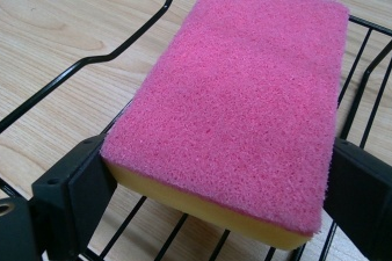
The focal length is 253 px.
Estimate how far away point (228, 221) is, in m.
0.074
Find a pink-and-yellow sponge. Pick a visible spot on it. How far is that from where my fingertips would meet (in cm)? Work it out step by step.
Where the fingertips would meet: pixel (211, 153), depth ≈ 11.2 cm
Pink-and-yellow sponge: pixel (236, 109), depth ≈ 8.2 cm
Forward = object depth − fingertip depth = 8.2 − 11.2 = -3.0 cm
Right of the fingertips ≈ 0.6 cm
Down from the fingertips ≈ -1.6 cm
Total distance = √(forward² + right² + down²) = √((-3.0)² + 0.6² + (-1.6)²) = 3.5 cm
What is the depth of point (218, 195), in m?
0.069
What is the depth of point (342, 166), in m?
0.078
